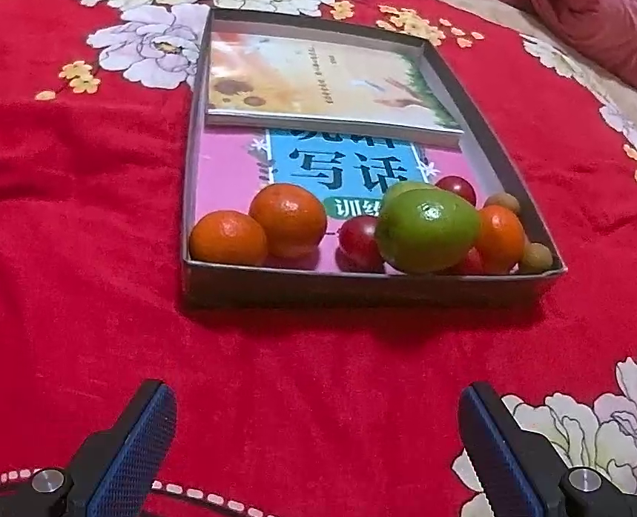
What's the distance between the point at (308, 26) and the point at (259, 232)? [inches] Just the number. 11.2
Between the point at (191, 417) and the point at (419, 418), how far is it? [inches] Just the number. 4.3
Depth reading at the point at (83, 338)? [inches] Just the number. 7.6
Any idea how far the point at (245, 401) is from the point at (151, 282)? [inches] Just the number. 3.1
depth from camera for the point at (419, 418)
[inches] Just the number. 8.5
